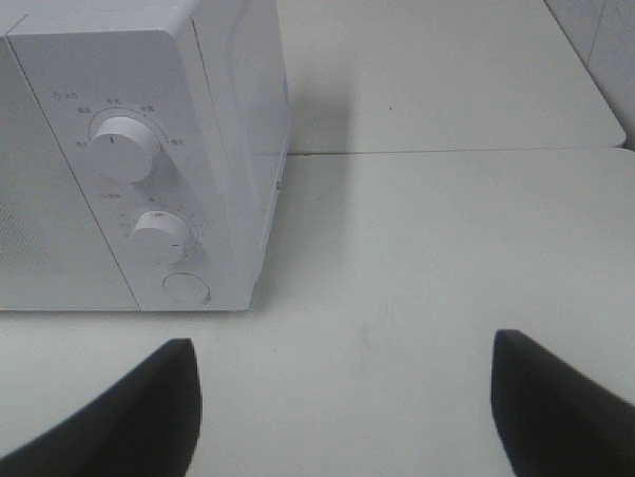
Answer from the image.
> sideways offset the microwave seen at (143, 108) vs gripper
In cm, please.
11.1 cm left, more or less.
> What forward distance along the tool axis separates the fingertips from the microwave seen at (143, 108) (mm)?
It's 222 mm.
